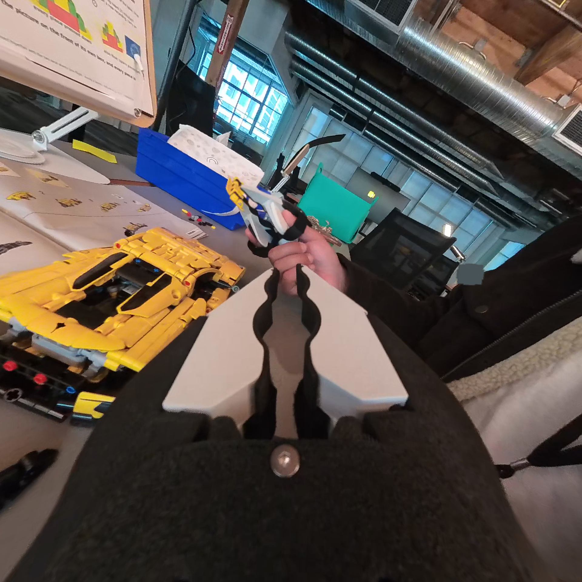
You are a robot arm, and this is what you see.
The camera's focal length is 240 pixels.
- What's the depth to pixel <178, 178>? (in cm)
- 56.0 centimetres or so.
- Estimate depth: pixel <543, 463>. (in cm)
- Around 21.5 centimetres.
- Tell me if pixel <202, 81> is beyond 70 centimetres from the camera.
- Yep.
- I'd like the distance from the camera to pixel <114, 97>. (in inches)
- About 14.3 inches.
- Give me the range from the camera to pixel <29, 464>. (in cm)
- Around 12.1 centimetres.
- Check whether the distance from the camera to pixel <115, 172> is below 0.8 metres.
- Yep.
